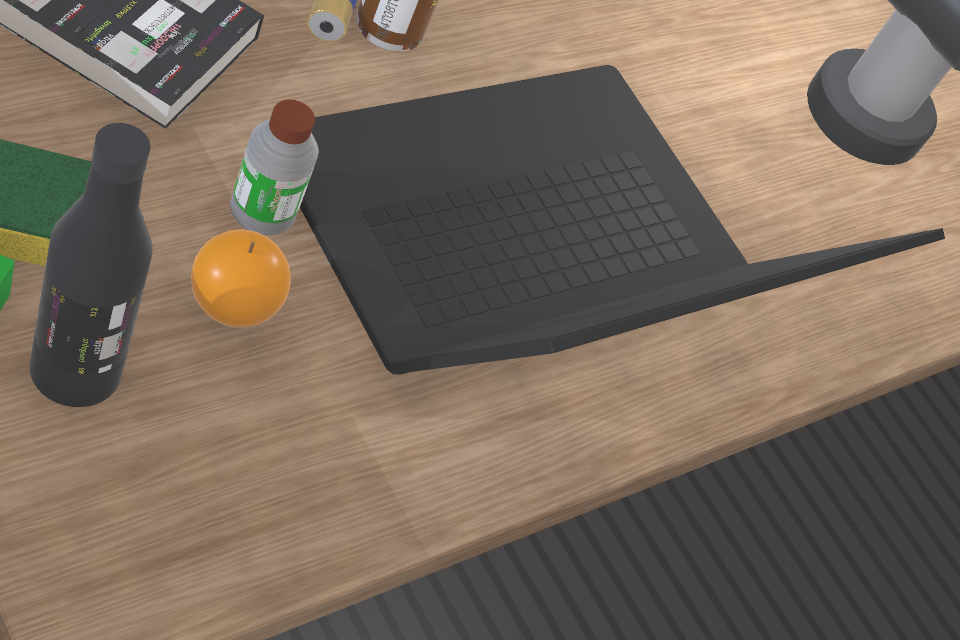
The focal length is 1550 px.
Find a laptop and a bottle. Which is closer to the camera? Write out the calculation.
Laptop: at (526, 223), depth ≈ 121.8 cm
Bottle: at (94, 276), depth ≈ 90.5 cm
Compare the depths: 90.5 < 121.8
Closer to the camera: bottle
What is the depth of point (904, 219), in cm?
138.5
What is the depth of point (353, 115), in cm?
122.7
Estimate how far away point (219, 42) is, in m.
1.21
